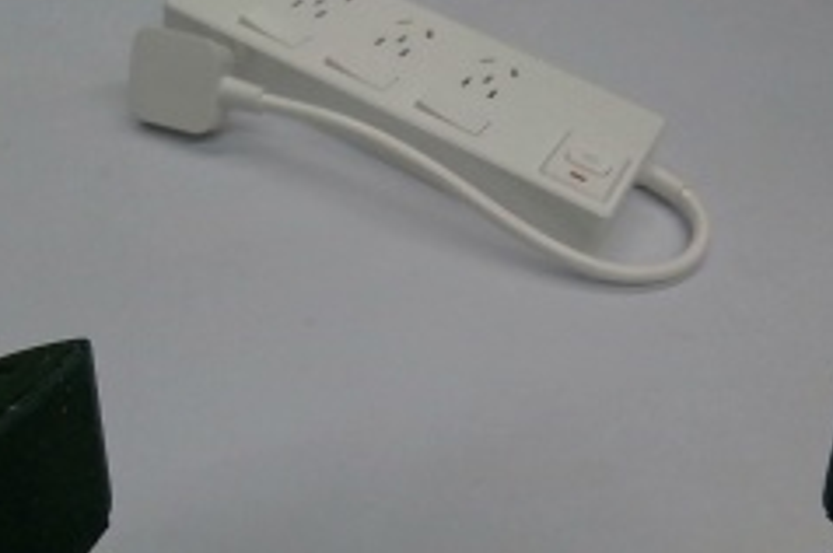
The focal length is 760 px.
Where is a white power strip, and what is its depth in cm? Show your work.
Pixel: (512, 131)
Edge pixels: (165, 15), (691, 198)
Apparent size = sqrt((691 - 165)**2 + (198 - 15)**2) = 557 px
Physical size ~ 24.3 cm
Depth = focal length * physical size / apparent size = 760 * 24.3 / 557 = 33.2 cm
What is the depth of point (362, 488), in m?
0.23
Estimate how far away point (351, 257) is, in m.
0.28
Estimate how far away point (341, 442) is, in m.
0.23
